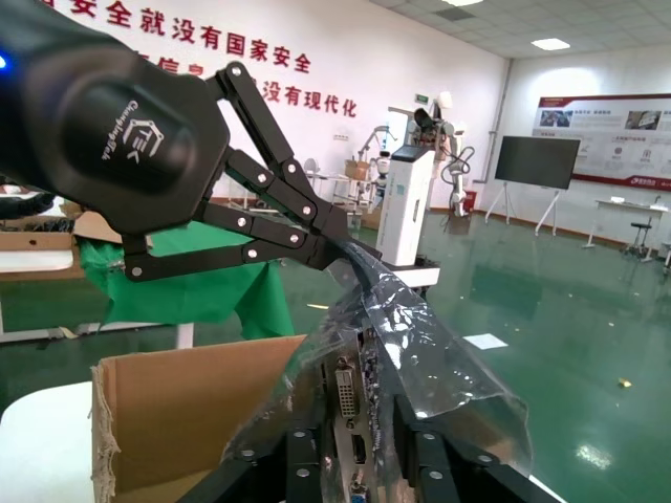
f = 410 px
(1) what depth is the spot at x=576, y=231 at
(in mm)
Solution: 6427 mm
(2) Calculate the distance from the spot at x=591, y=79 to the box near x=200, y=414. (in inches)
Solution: 302.3 in
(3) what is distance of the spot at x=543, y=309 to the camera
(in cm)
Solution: 342.0 cm
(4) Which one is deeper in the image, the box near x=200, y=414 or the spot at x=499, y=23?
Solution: the spot at x=499, y=23
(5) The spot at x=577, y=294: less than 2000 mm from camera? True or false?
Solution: false
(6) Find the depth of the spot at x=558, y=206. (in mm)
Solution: 6610 mm
